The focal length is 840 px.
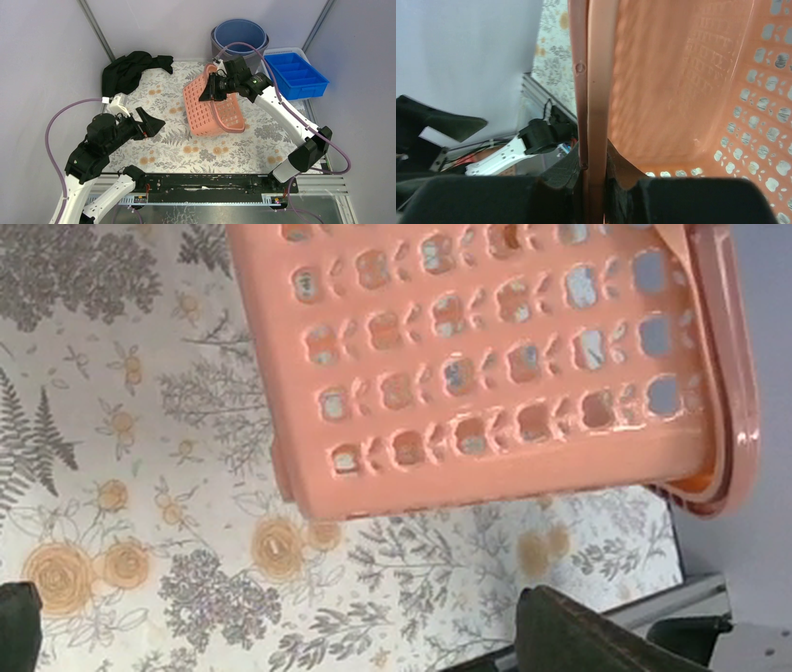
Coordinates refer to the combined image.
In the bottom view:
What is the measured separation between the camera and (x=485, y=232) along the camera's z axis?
0.965 ft

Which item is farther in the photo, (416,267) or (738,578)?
(738,578)

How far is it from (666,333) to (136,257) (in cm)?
32.4

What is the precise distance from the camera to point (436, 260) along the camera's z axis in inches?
11.76

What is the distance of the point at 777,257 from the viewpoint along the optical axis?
85.0cm

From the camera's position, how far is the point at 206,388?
20.16 inches

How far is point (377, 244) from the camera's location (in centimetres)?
29.5

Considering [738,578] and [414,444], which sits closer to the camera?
[414,444]

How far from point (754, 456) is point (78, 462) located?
12.89 inches

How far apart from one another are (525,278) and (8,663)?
222 millimetres

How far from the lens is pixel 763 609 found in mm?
897

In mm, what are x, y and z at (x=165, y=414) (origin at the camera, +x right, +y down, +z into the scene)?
(-138, -20, 487)

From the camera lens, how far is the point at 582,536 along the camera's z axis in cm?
75.8

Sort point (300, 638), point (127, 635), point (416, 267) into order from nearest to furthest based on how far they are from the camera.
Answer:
point (416, 267) → point (127, 635) → point (300, 638)

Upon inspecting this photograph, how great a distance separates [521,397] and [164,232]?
11.91 inches

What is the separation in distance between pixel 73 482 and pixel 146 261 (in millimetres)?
149

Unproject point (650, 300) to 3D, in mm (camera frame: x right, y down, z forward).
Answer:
(85, -50, 300)

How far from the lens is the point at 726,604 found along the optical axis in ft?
2.978

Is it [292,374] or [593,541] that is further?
[593,541]

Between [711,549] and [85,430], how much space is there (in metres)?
0.705

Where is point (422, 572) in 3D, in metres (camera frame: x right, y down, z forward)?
(0.017, 0.091, 0.611)

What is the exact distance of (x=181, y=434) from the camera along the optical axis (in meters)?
0.493

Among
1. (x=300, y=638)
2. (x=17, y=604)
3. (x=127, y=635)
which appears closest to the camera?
(x=17, y=604)
